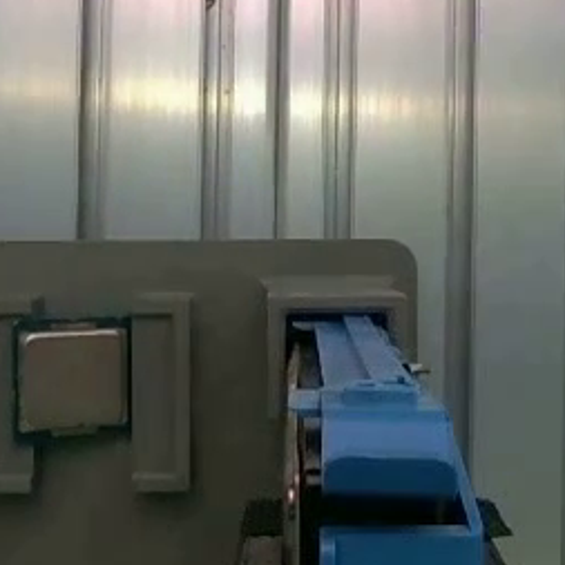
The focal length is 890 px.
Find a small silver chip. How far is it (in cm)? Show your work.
Position in the image: (70, 365)
Endpoints: (18, 380), (126, 380)
Apparent size = 126 - 18 = 108 px
Physical size: about 3.2 cm
Distance from the camera = focal length * physical size / apparent size = 890 * 3.2 / 108 = 26.4 cm
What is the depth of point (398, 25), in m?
0.292
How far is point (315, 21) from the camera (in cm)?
29.1
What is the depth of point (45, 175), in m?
0.285
